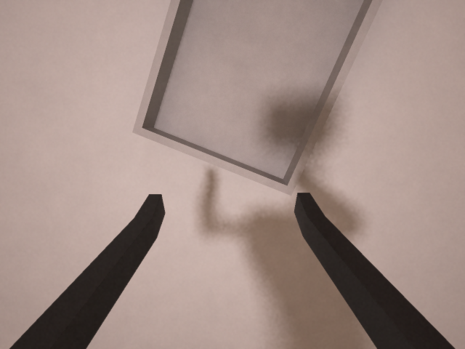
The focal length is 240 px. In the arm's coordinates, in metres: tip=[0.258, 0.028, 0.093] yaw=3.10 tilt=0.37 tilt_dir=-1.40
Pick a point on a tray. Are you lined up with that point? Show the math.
Tray: at (251, 81)
Where the gripper would land: (237, 172)
Offset right in the image ≈ 0.013 m
Offset up in the image ≈ 0.090 m
Image right, in the arm's axes = (cos(yaw), sin(yaw)) = (cos(3.10), sin(3.10)) = (-0.999, 0.042)
Image up, in the arm's axes = (-sin(yaw), cos(yaw)) = (-0.042, -0.999)
Move = offset right × image right + offset up × image up = 0.013 × (-0.999, 0.042) + 0.090 × (-0.042, -0.999) = (-0.017, -0.089) m
Target = tip + move = (0.258, 0.028) + (-0.017, -0.089) = (0.241, -0.061) m
Length of the move = √((-0.017)² + (-0.089)²) = 0.091 m
Lined up (within 0.02 m)? 0.091 ≥ 0.02, so no
